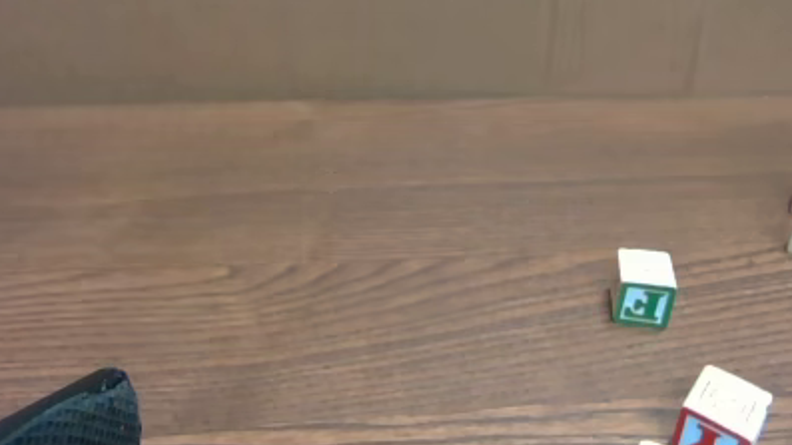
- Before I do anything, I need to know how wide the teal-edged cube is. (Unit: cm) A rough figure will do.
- approximately 3 cm
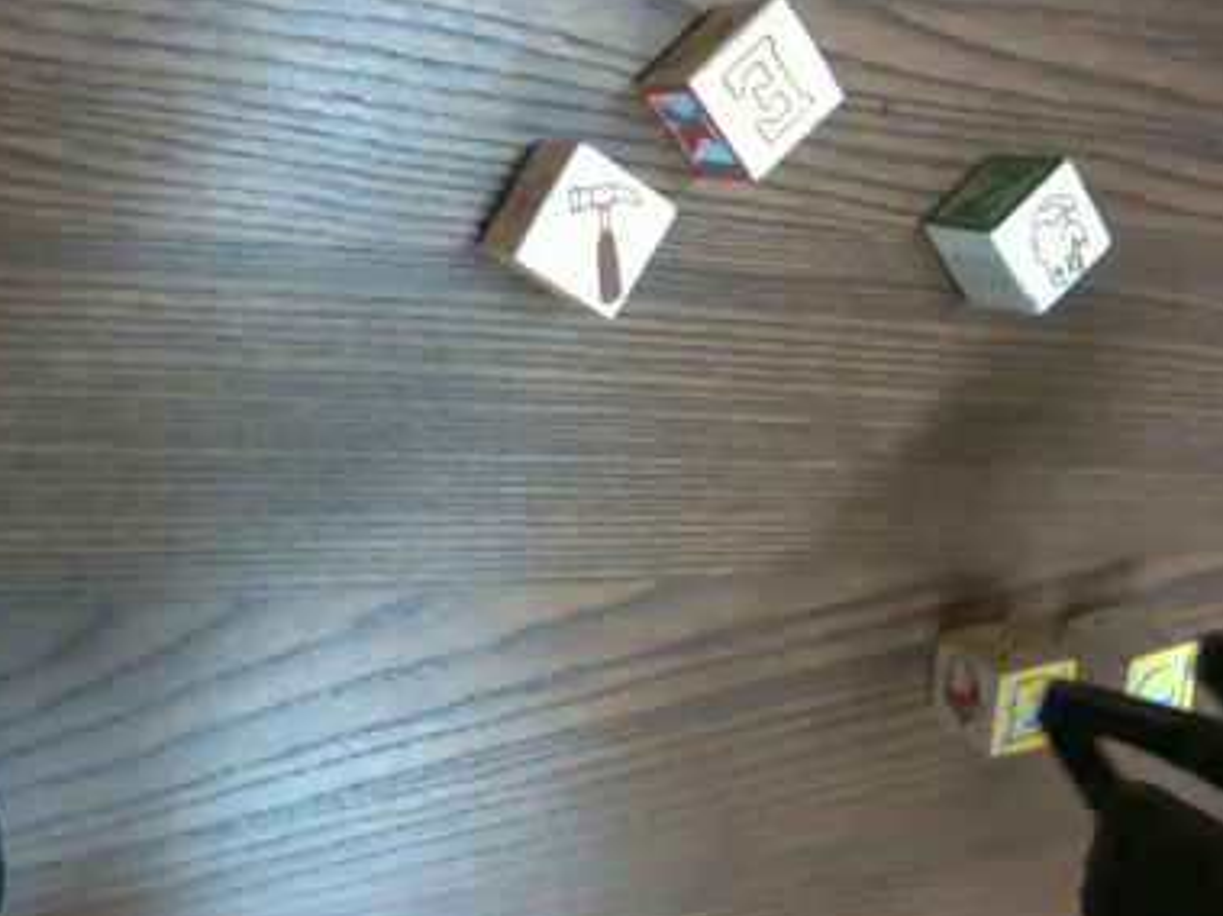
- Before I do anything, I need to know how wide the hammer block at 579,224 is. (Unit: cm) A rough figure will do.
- approximately 4 cm
